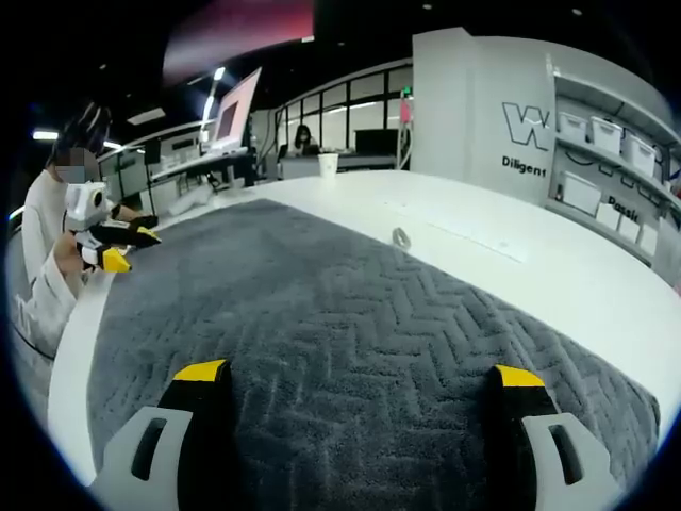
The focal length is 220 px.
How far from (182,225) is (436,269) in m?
0.446

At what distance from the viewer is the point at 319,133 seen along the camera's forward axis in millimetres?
4635

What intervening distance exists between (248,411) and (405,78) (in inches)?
160.48

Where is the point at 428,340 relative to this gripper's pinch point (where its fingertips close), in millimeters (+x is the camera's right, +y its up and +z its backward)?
(37, 8, -3)

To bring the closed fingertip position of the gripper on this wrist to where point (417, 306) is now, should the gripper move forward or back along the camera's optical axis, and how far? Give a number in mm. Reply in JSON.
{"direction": "forward", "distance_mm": 33}

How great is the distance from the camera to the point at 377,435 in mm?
80

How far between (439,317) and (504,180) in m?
2.532

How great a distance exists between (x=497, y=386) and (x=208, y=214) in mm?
509

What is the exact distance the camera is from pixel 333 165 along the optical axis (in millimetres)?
743

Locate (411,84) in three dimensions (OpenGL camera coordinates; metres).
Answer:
(0.939, 2.846, -2.622)

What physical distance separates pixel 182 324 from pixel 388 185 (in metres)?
0.595

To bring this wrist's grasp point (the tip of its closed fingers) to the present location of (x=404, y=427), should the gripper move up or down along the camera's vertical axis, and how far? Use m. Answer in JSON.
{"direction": "down", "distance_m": 0.020}

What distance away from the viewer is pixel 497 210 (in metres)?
0.446

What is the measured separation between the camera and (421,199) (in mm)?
472

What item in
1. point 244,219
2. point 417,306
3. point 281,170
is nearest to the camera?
point 417,306

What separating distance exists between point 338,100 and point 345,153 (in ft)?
8.010

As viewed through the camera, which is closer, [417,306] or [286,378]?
[286,378]

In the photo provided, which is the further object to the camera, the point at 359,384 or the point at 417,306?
the point at 417,306

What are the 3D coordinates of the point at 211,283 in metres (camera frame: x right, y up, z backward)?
(-0.132, -0.018, -0.182)

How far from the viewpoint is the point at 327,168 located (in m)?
0.742

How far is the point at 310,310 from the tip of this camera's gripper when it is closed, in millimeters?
55

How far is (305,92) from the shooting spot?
13.302ft

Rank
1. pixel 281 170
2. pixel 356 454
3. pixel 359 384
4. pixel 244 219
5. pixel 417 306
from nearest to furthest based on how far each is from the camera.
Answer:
pixel 356 454, pixel 359 384, pixel 417 306, pixel 244 219, pixel 281 170

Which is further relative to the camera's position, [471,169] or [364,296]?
[471,169]

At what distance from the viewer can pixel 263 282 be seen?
18.6cm

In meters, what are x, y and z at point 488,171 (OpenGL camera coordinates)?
(1.508, 1.023, -1.994)

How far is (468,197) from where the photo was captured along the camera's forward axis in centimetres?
54.2
